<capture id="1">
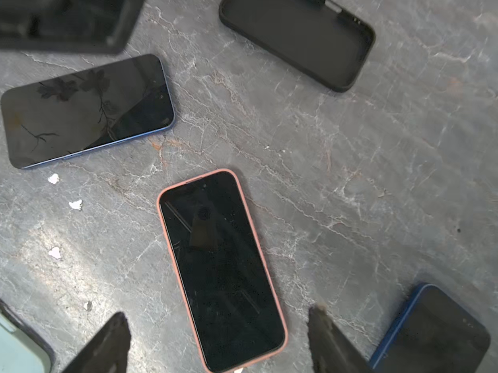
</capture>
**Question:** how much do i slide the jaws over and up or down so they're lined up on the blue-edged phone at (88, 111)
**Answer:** Roughly 11.1 cm left and 2.7 cm up.

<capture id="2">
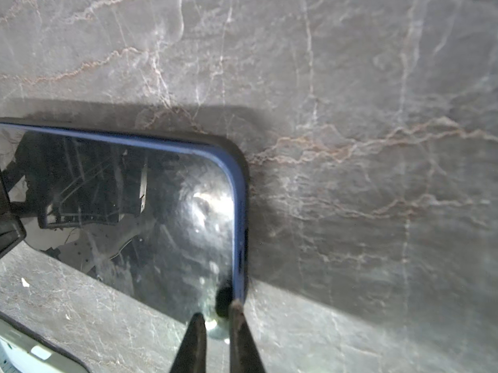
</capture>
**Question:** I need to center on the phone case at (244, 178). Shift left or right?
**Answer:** I'd say right.

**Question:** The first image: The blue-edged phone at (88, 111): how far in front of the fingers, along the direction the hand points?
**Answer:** Around 17.9 cm forward.

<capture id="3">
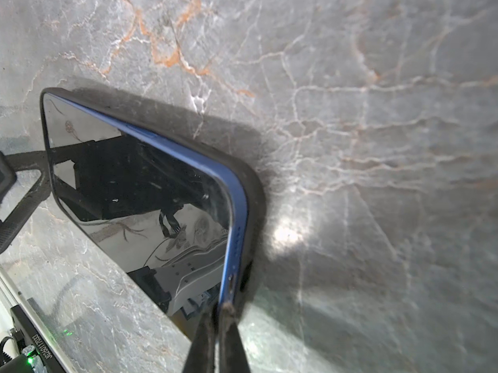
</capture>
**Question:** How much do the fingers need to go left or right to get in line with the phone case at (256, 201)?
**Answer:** Best guess: 1.5 cm right.

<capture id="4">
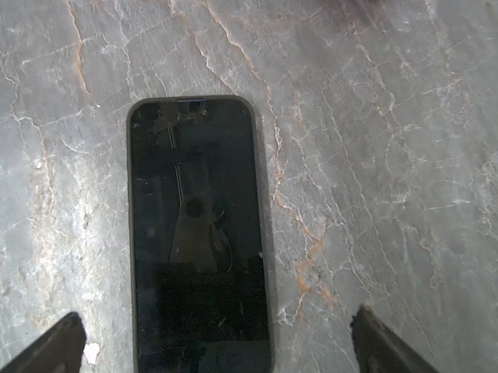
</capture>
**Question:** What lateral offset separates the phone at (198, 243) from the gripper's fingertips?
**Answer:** Estimate: 0.8 cm left.

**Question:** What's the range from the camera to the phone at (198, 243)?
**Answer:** Estimated at 15.0 cm.

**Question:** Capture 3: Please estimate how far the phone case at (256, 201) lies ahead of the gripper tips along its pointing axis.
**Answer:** 1.5 cm from the fingertips.

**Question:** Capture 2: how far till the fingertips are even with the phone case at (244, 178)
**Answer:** Roughly 2.3 cm.

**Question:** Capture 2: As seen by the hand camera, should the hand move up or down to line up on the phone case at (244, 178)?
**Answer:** Looks like up.

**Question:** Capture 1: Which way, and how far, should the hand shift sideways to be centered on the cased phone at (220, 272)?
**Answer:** 0.7 cm right, approximately.

